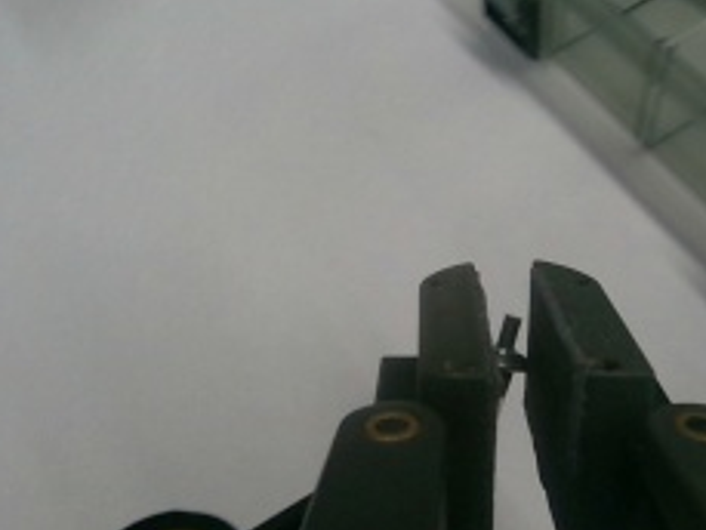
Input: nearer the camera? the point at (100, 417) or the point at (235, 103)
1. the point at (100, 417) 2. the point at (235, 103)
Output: 1.
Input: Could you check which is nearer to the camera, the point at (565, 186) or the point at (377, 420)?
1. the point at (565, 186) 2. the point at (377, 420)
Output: 2.
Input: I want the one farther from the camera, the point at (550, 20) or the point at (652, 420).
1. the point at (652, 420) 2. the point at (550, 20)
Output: 2.
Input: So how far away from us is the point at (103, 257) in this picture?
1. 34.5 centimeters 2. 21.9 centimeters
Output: 2.
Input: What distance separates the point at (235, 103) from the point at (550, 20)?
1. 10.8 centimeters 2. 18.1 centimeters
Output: 1.
